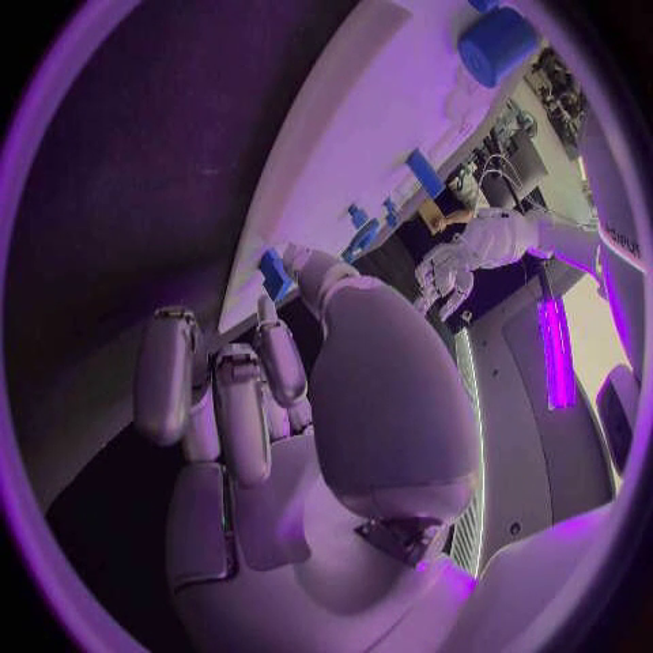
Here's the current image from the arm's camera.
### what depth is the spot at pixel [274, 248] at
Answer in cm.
12.3 cm

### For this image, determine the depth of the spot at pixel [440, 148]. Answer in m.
0.173 m

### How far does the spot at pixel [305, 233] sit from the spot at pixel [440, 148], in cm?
22.4 cm

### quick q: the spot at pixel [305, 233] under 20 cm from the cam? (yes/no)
yes

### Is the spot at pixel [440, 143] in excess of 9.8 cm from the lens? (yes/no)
yes

